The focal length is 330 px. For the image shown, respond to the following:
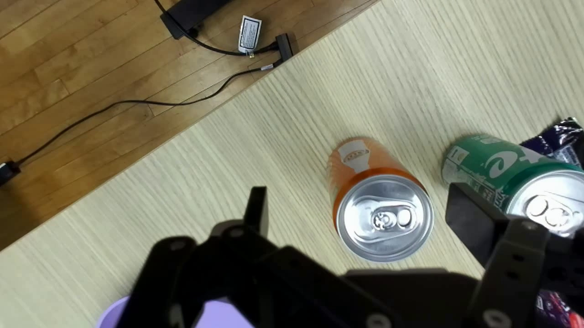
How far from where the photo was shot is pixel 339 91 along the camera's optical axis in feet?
0.890

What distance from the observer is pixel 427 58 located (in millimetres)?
262

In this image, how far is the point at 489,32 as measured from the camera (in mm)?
255

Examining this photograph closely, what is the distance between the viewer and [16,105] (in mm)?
1042

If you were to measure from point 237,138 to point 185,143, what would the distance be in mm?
46

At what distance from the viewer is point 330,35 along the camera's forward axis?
261mm

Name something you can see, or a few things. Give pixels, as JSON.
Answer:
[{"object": "purple plastic plate", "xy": [223, 315]}]

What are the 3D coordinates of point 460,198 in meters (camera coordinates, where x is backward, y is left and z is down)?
(-0.148, -0.073, 0.017)

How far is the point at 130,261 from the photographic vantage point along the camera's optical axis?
1.049ft

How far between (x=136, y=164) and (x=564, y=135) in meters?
0.356

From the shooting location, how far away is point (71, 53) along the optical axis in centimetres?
99.2

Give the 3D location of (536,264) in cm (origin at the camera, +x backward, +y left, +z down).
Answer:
(-8.6, -6.2, 2.7)

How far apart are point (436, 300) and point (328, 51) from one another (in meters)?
0.218

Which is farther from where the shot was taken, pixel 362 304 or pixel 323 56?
pixel 323 56

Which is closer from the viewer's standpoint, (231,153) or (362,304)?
(362,304)

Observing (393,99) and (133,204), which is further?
(133,204)

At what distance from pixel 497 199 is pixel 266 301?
15.9 centimetres

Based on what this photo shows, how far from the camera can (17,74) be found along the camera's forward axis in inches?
40.07
